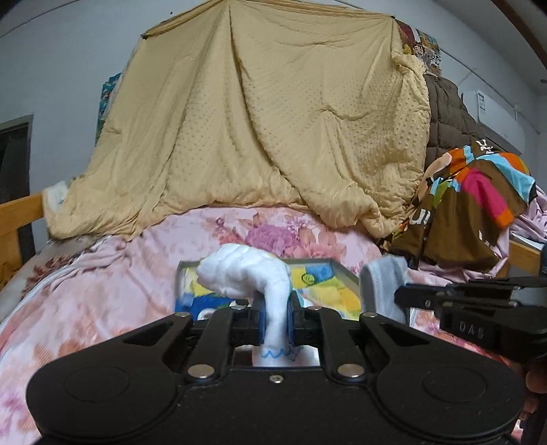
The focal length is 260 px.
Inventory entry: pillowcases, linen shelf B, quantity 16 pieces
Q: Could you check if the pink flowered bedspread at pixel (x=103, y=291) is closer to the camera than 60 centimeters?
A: yes
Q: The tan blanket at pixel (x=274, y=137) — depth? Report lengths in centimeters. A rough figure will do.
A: About 82 centimeters from the camera.
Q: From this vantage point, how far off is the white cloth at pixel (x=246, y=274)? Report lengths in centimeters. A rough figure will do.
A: Close to 15 centimeters.
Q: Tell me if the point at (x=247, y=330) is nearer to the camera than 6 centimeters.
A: no
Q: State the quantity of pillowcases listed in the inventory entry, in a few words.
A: 16 pieces
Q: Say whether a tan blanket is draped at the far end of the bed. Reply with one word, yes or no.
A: Yes
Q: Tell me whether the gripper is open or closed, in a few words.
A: mostly closed
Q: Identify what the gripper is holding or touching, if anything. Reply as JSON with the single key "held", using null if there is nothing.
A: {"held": "white cloth"}
